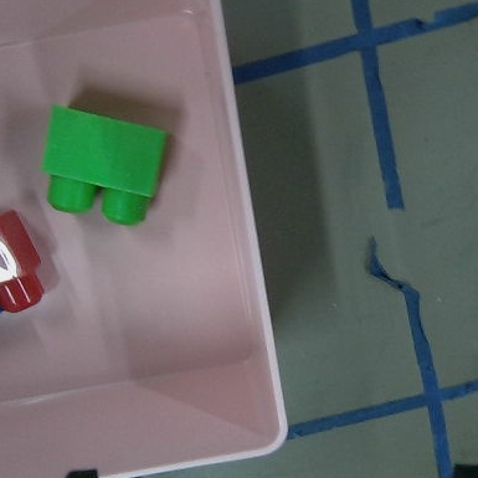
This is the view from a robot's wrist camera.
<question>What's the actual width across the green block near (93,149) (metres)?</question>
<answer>0.067m</answer>
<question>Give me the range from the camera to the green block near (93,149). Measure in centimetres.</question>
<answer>34.0cm</answer>
